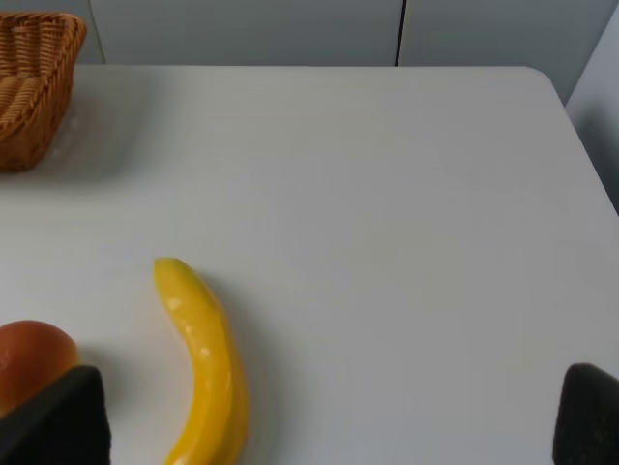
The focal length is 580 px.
Does the end effector need a leftward or rightward shift to align with the round orange-red peach seen at column 34, row 363? Answer: left
Work out how far the round orange-red peach seen at column 34, row 363 is from the camera's viewpoint. Answer: roughly 14.2 inches
